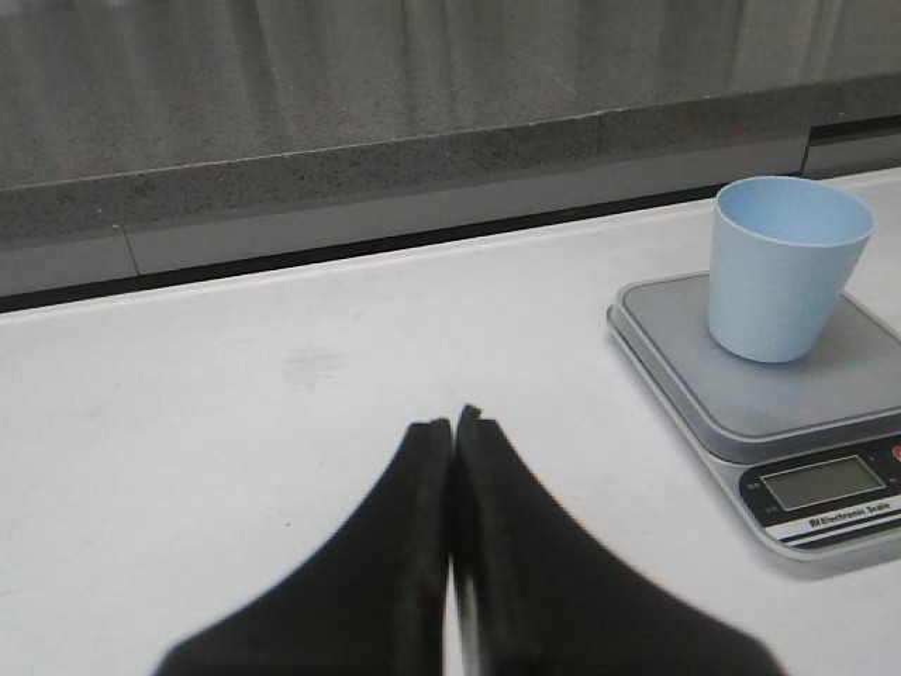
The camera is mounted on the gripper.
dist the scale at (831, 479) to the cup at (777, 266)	10.8 centimeters
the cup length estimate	10.3 centimeters
